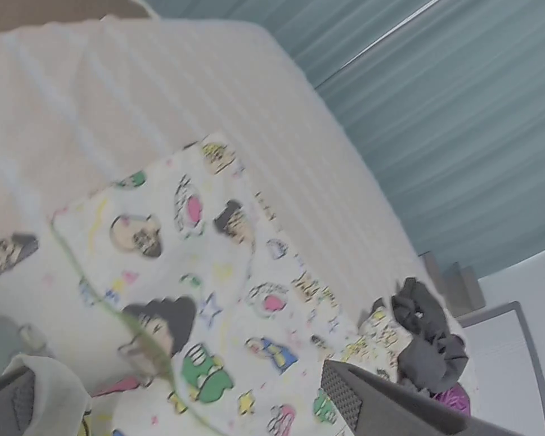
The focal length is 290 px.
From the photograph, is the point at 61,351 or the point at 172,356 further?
the point at 172,356

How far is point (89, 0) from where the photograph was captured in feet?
3.201

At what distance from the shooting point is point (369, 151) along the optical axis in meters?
1.553

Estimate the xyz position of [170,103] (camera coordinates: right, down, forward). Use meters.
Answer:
(-0.116, -0.139, 0.323)

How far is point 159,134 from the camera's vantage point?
28.0 centimetres

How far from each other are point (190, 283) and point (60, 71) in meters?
0.228

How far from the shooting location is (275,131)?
0.555 meters

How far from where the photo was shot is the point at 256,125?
49.7 cm

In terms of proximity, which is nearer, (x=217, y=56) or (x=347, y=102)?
(x=217, y=56)

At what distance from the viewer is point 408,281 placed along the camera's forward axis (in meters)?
0.817

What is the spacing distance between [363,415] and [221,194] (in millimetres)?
265

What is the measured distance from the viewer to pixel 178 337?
0.552ft

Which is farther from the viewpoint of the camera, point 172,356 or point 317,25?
point 317,25

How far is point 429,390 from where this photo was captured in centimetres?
53.1

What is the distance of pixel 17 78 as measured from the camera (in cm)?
16.4

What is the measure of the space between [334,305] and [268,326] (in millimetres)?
158

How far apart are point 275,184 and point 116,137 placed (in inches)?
10.26

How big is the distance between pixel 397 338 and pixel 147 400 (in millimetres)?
507

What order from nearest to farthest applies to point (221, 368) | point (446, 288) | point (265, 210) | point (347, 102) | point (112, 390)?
1. point (112, 390)
2. point (221, 368)
3. point (265, 210)
4. point (347, 102)
5. point (446, 288)

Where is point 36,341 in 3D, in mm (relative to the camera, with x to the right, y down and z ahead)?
(-120, 68, 113)

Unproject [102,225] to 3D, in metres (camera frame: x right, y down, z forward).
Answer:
(-0.116, 0.005, 0.179)

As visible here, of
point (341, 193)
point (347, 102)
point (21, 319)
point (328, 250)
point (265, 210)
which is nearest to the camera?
point (21, 319)

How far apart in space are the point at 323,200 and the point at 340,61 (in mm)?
1046
